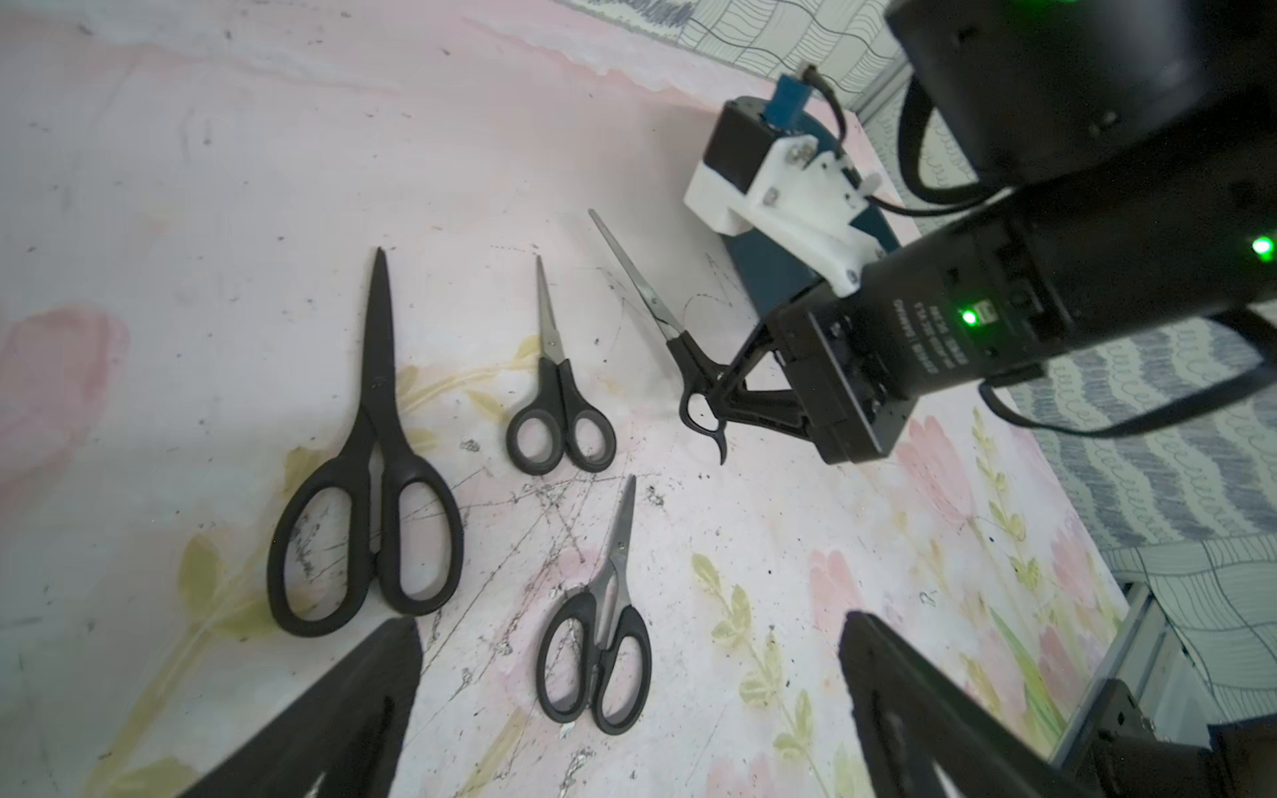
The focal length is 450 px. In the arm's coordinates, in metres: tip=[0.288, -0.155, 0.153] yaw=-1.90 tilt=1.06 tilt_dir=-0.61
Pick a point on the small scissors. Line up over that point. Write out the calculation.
Small scissors: pixel (561, 408)
Going straight down, the gripper lands at: (496, 655)
Offset right in the picture ≈ 0.017 m
Offset up in the picture ≈ 0.115 m
Picture right, in the arm's axes = (cos(yaw), sin(yaw)) = (cos(-1.90), sin(-1.90)) = (-0.323, -0.946)
Picture up, in the arm's axes = (-sin(yaw), cos(yaw)) = (0.946, -0.323)
Move = offset right * picture right + offset up * picture up = 0.017 * (-0.323, -0.946) + 0.115 * (0.946, -0.323) = (0.103, -0.053) m
Goal = tip + move = (0.288, -0.155) + (0.103, -0.053) = (0.391, -0.208) m
Distance to move = sqrt(0.103^2 + (-0.053)^2) = 0.116 m
Lined up before the move (within 0.02 m)? 0.116 >= 0.02, so no
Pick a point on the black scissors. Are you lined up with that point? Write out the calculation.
Black scissors: pixel (343, 472)
Going straight down, the gripper lands at: (496, 655)
Offset right in the picture ≈ -0.077 m
Offset up in the picture ≈ 0.062 m
Picture right, in the arm's axes = (cos(yaw), sin(yaw)) = (cos(-1.90), sin(-1.90)) = (-0.323, -0.946)
Picture up, in the arm's axes = (-sin(yaw), cos(yaw)) = (0.946, -0.323)
Move = offset right * picture right + offset up * picture up = -0.077 * (-0.323, -0.946) + 0.062 * (0.946, -0.323) = (0.084, 0.053) m
Goal = tip + move = (0.288, -0.155) + (0.084, 0.053) = (0.372, -0.102) m
Distance to move = sqrt(0.084^2 + 0.053^2) = 0.099 m
Lined up (within 0.02 m)? 0.099 >= 0.02, so no
